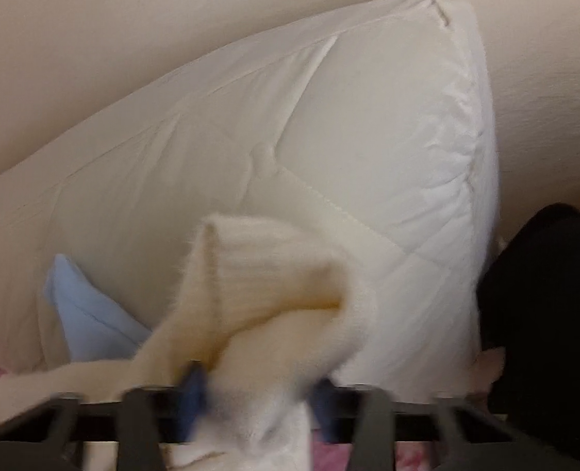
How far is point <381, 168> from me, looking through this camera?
approx. 18.4 cm

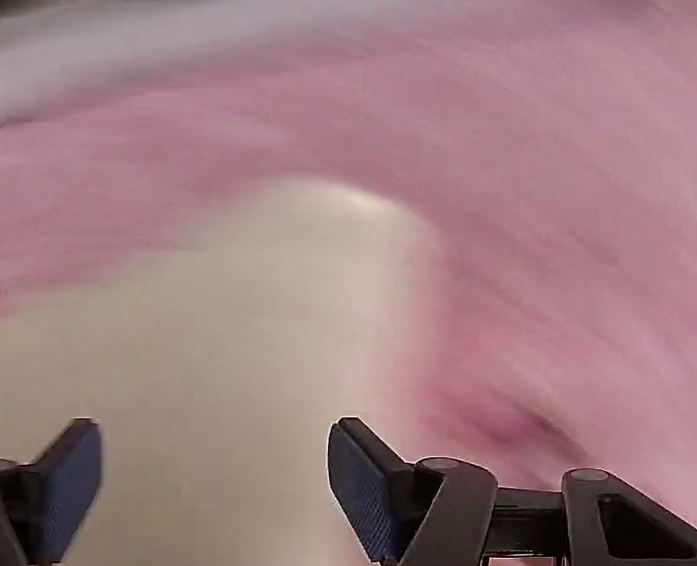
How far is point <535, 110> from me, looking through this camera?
approx. 61.1 cm

